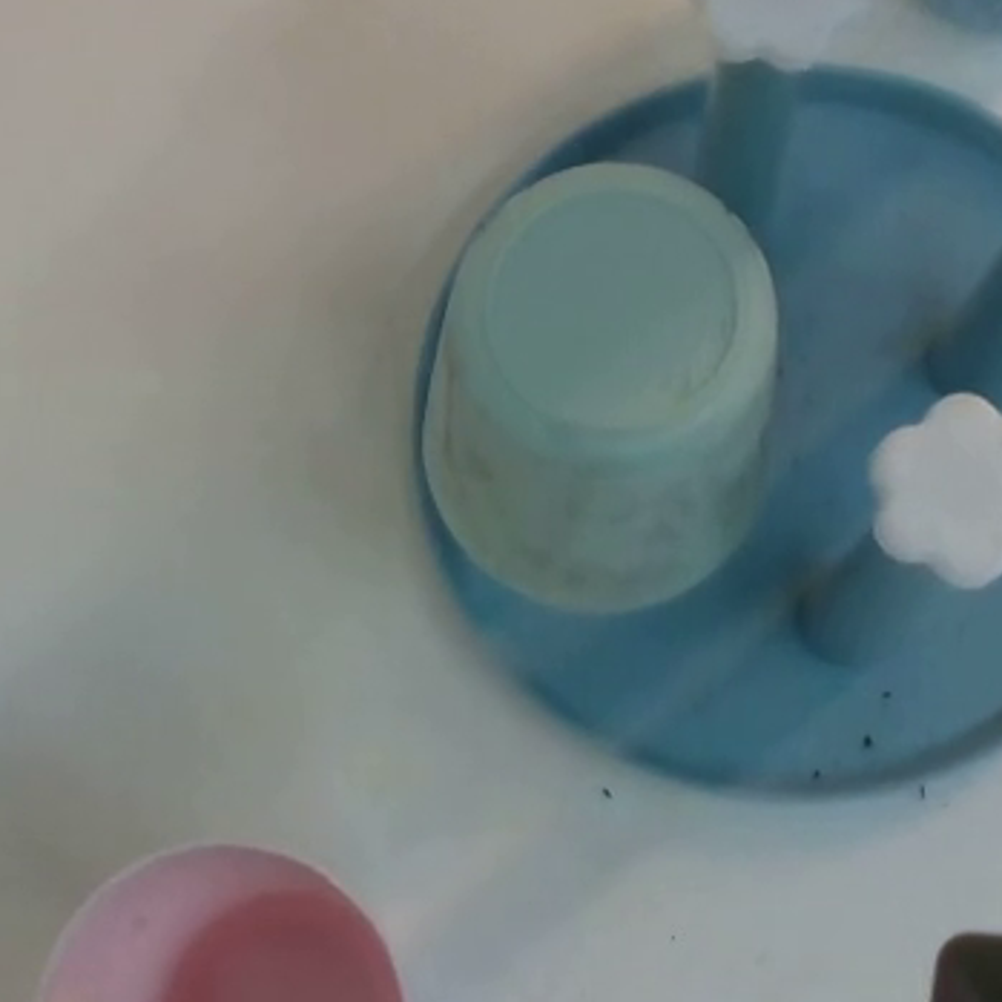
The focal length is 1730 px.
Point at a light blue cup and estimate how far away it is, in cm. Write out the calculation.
Position in the image: (598, 409)
Endpoints: (436, 367), (767, 408)
Size in the image = √((767 − 436)² + (408 − 367)²) = 334 px
True size ≈ 6.1 cm
Distance from the camera = focal length × true size / size in the image = 1730 × 6.1 / 334 = 31.6 cm
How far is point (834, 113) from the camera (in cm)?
46.8
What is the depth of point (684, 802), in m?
0.438
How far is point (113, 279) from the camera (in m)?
0.482
